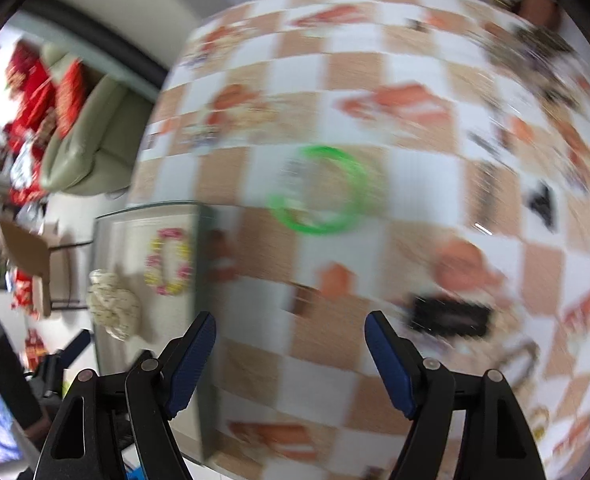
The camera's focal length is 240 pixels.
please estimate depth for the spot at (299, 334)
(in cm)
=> The spot at (299, 334) has a depth from the camera of 19.6cm.
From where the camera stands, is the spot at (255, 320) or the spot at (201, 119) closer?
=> Between the spot at (255, 320) and the spot at (201, 119), the one that comes first in depth is the spot at (255, 320).
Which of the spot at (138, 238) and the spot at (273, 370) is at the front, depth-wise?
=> Between the spot at (138, 238) and the spot at (273, 370), the lens is nearest to the spot at (273, 370).
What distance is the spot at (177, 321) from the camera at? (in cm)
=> Looking through the camera, the spot at (177, 321) is about 23.3cm away.
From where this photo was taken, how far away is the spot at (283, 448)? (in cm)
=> The camera is separated from the spot at (283, 448) by 18.4cm.
